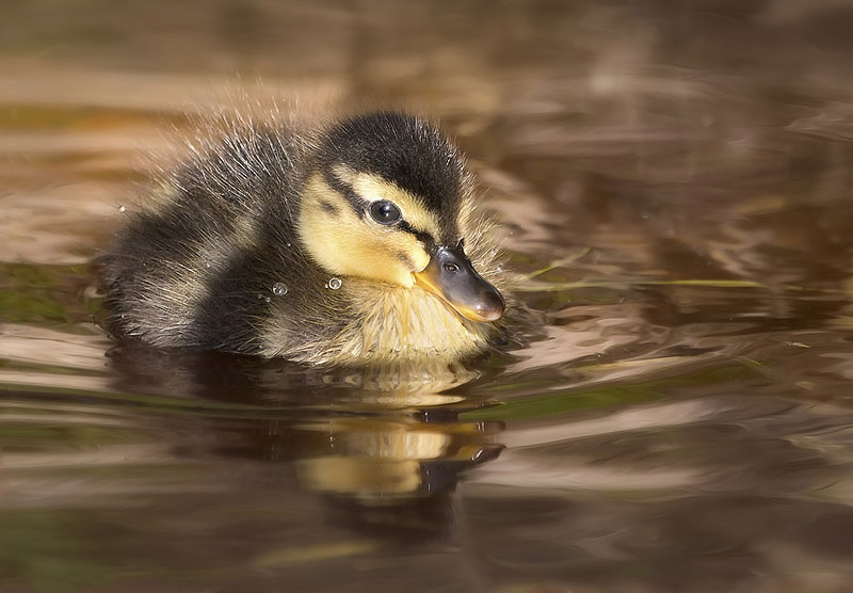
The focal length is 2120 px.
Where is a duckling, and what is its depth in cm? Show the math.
Pixel: (311, 249)
Edge pixels: (103, 258), (484, 239)
Apparent size = sqrt((484 - 103)^2 + (258 - 239)^2) = 381 px
Real size ≈ 6.2 cm
Distance = focal length * real size / apparent size = 2120 * 6.2 / 381 = 34.5 cm
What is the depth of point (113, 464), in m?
0.285
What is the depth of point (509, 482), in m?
0.279
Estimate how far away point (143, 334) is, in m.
0.348
